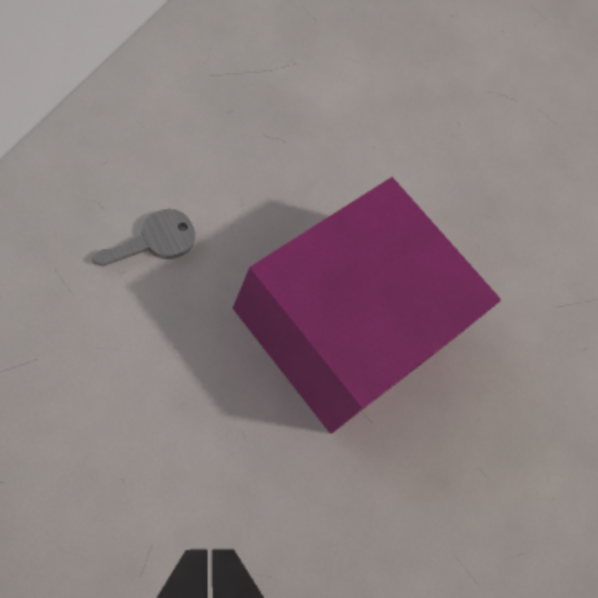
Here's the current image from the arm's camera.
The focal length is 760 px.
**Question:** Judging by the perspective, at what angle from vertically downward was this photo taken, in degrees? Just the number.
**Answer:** 27

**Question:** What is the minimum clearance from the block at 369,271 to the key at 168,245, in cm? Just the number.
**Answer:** 2.9

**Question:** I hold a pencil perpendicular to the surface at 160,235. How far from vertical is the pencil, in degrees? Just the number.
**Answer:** 0

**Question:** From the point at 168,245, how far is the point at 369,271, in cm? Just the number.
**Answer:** 7.9

